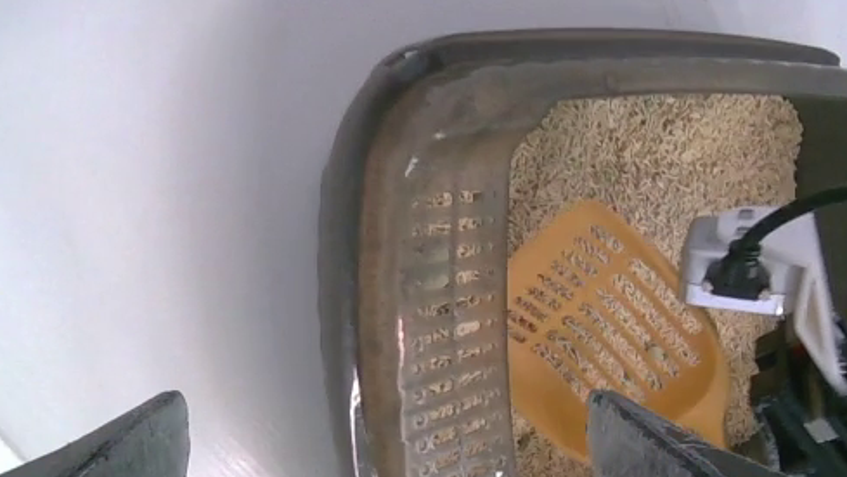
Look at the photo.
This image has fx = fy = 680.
Prompt: With 20 centimeters more along my pointing direction, would I still be short of the litter box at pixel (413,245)?
Response: Nope

